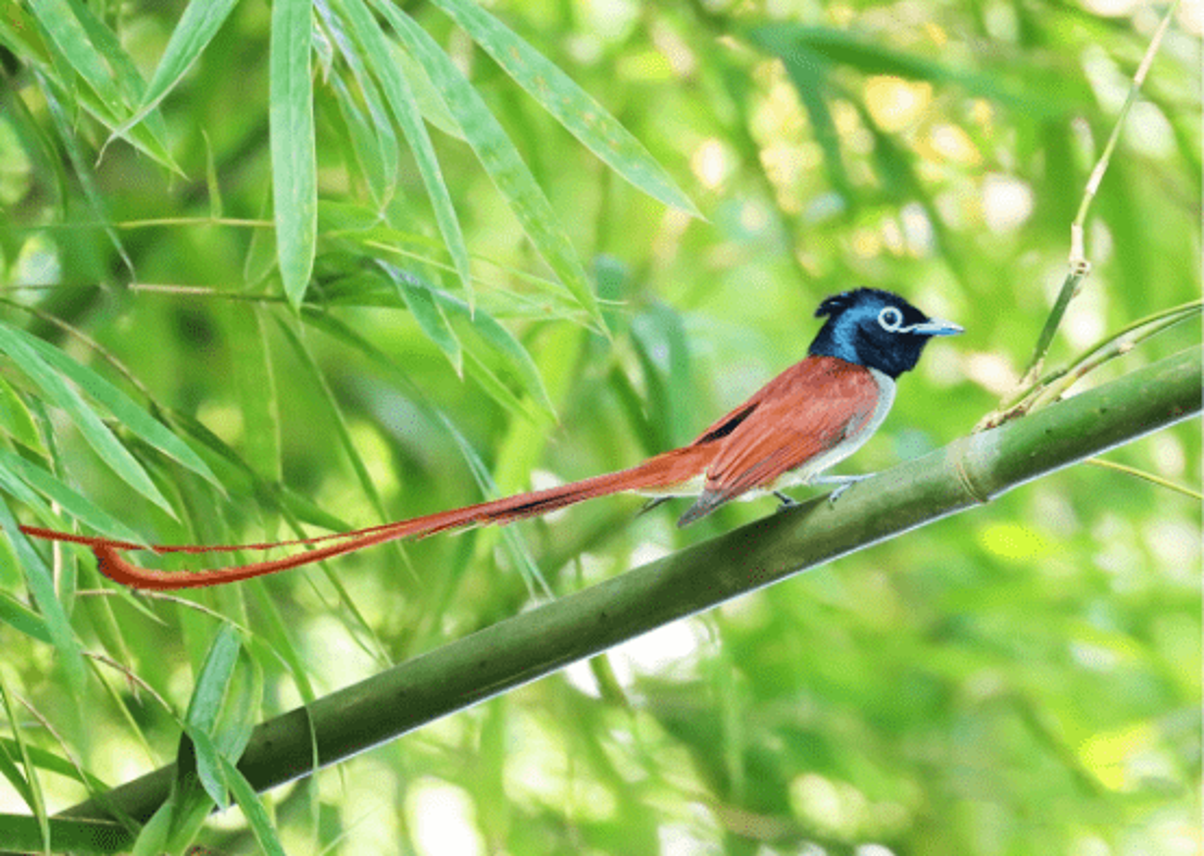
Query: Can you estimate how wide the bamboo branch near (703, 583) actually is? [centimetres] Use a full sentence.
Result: The span of the bamboo branch near (703, 583) from edge to edge is 2.1 centimetres.
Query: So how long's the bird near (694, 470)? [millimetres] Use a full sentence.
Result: The length of the bird near (694, 470) is about 396 millimetres.
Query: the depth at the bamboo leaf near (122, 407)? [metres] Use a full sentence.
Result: The bamboo leaf near (122, 407) is at a depth of 0.895 metres.
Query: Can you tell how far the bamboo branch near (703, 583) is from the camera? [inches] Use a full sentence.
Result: The depth of the bamboo branch near (703, 583) is 32.4 inches.
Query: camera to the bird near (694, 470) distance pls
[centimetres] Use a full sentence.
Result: The range from the camera to the bird near (694, 470) is 84.9 centimetres.
